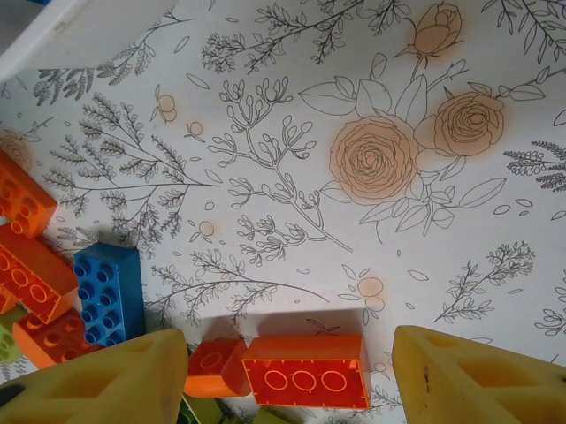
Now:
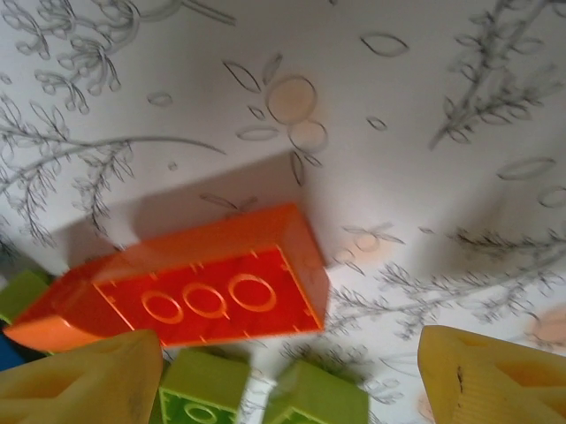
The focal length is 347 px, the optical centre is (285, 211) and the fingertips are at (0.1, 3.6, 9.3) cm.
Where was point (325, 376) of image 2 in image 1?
out of view
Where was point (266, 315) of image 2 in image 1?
[338, 395]
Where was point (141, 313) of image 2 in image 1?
[261, 381]
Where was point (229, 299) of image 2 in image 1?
[319, 381]
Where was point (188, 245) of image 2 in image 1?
[299, 346]
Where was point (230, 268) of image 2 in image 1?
[325, 364]
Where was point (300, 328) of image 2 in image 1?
[356, 406]
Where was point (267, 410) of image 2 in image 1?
out of view
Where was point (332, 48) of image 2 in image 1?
[395, 271]
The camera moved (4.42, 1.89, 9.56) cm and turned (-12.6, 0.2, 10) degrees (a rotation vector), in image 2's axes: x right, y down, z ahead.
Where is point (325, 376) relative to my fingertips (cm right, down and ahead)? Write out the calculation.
Same point in image 1: out of view, so can't triangulate
Estimated depth: about 13.2 cm
Right of the camera = (x - centre x) * depth / focal length = (325 - 285) * 13.2 / 347 = 1.5 cm
Down from the camera = (y - centre y) * depth / focal length = (376 - 211) * 13.2 / 347 = 6.3 cm
Offset = (right, down, depth) - fingertips = (1.5, 6.3, 13.2) - (0.1, 3.6, 9.3) = (1.4, 2.7, 3.9) cm
Would the fingertips close on that exact spot? no
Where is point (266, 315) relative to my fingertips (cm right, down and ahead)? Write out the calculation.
Same point in image 1: (338, 395)
Lens distortion: small
Without the rotation = (338, 395) rotated by (12.6, -0.2, -10) degrees = (355, 296)
Shift in x = 355 - 266 = 89 px
Pixels from centre = 355 - 285 = 70 px
Depth = (focal length * move right - pixels from centre * move ahead) / shift = (347 * 4.42 - 70 * 9.56) / 89 = (1533.74 - 669.2) / 89 = 864.54 / 89 = 9.7 cm
Right of the camera = (x - centre x) * depth / focal length = (266 - 285) * 9.7 / 347 = -0.5 cm
Down from the camera = (y - centre y) * depth / focal length = (315 - 211) * 9.7 / 347 = 2.9 cm
Offset = (right, down, depth) - fingertips = (-0.5, 2.9, 9.7) - (0.1, 3.6, 9.3) = (-0.6, -0.7, 0.4) cm
Would the fingertips close on that exact spot? maybe
